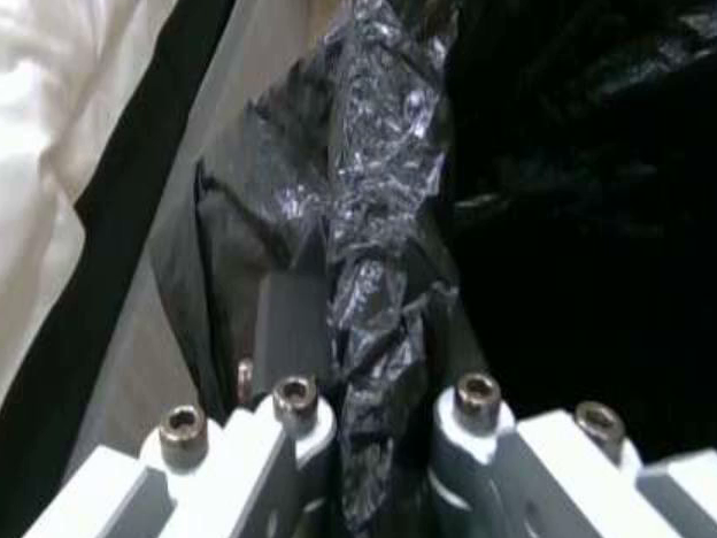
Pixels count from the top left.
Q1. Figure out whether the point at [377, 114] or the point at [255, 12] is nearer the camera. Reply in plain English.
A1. Of the point at [255, 12] and the point at [377, 114], nearest the camera position is the point at [377, 114].

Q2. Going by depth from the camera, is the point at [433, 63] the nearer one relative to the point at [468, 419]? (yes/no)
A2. no

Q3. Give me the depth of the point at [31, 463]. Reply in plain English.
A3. The image puts the point at [31, 463] at a depth of 39.9 centimetres.

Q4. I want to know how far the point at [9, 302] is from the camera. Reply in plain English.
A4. Relative to the camera, the point at [9, 302] sits at a depth of 34.4 centimetres.

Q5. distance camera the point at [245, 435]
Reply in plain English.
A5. The estimated depth of the point at [245, 435] from the camera is 8.4 centimetres.

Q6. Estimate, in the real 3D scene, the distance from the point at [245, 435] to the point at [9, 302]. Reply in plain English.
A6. The point at [245, 435] and the point at [9, 302] sit about 33.4 centimetres from each other.

